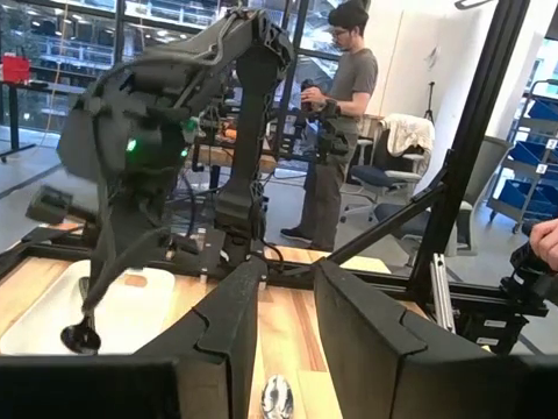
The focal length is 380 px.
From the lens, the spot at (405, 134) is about 339.4 cm away.
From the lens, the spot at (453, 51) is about 439.0 cm away.
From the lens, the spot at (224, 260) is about 68.0 cm away.
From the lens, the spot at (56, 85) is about 372.7 cm away.
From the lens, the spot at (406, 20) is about 429.1 cm away.
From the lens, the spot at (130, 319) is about 51.6 cm away.
